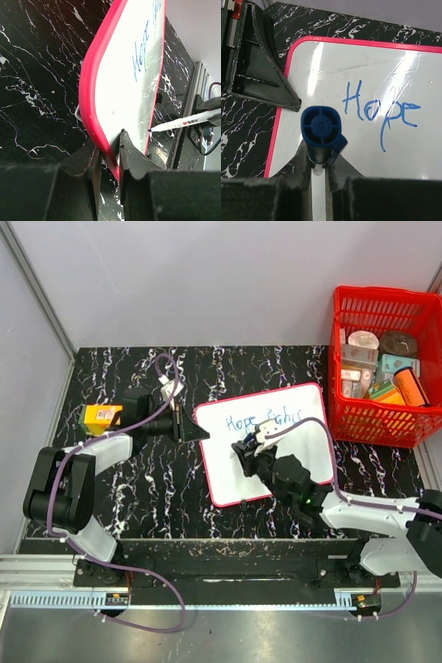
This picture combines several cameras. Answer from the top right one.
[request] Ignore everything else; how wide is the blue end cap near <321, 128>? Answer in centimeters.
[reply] 1.3 cm.
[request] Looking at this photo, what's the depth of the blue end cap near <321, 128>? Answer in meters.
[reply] 0.063 m.
